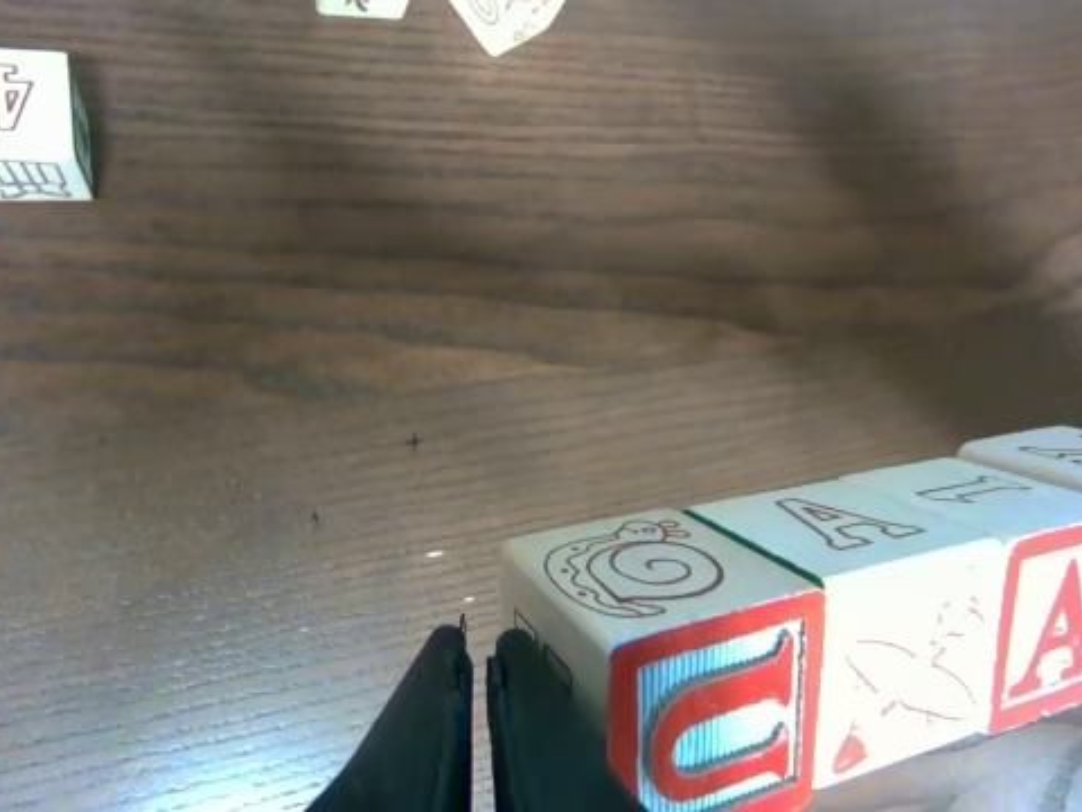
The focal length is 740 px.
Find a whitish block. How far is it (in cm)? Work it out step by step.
Pixel: (14, 143)
Edges: (12, 50), (12, 199)
Apparent span = 199 - 50 = 149 px
True span: about 3.7 cm
Distance from the camera = focal length * true span / apparent span = 740 * 3.7 / 149 = 18.4 cm
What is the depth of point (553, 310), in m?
0.25
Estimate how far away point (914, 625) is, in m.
0.09
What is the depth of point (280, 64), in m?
0.23
